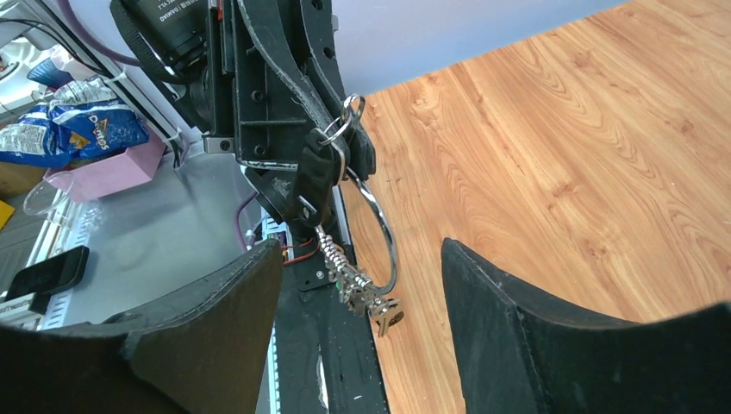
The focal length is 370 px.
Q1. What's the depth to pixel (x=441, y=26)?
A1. approximately 66.0 centimetres

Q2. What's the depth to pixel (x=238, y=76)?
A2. approximately 19.7 centimetres

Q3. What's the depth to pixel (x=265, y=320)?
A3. approximately 12.2 centimetres

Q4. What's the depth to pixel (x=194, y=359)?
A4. approximately 7.3 centimetres

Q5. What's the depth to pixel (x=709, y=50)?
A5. approximately 53.5 centimetres

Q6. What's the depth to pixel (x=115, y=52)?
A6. approximately 58.1 centimetres

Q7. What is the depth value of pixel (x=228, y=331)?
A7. approximately 8.9 centimetres

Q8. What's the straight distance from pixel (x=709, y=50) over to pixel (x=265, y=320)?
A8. approximately 72.8 centimetres

